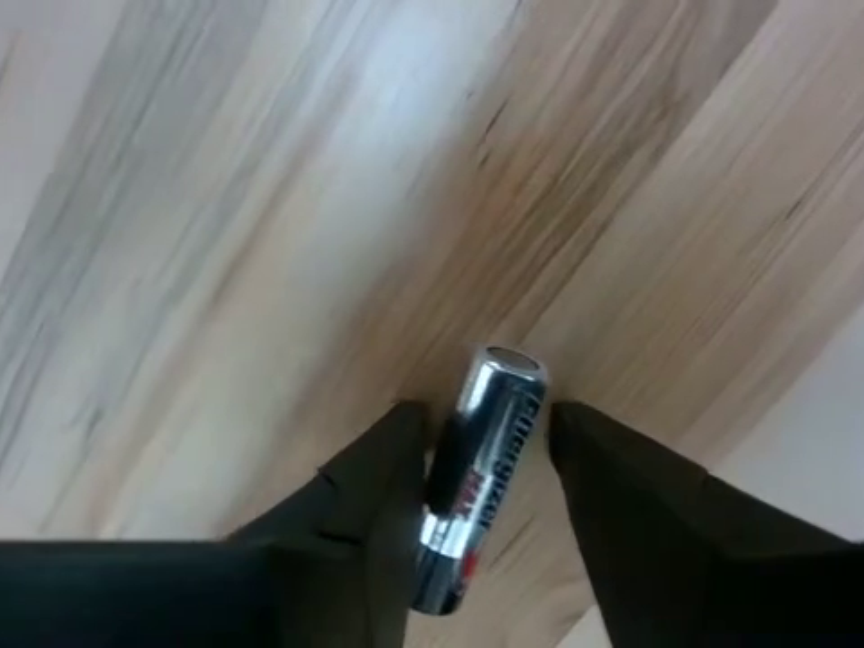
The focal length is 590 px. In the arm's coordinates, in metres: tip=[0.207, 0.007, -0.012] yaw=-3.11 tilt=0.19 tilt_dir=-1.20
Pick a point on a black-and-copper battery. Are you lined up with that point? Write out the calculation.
Black-and-copper battery: at (506, 384)
Where the gripper would land: (488, 431)
Error right in the image ≈ 0.002 m
Error up in the image ≈ 0.014 m
Image right, in the arm's axes = (cos(yaw), sin(yaw)) = (cos(-3.11), sin(-3.11)) = (-1.000, -0.032)
Image up, in the arm's axes = (-sin(yaw), cos(yaw)) = (0.032, -1.000)
Move = error right × image right + error up × image up = 0.002 × (-1.000, -0.032) + 0.014 × (0.032, -1.000) = (-0.002, -0.014) m
New position = tip + move = (0.207, 0.007) + (-0.002, -0.014) = (0.205, -0.007) m
Length of the move = √((-0.002)² + (-0.014)²) = 0.014 m
Lined up (within 0.02 m)? 0.014 < 0.02, so yes
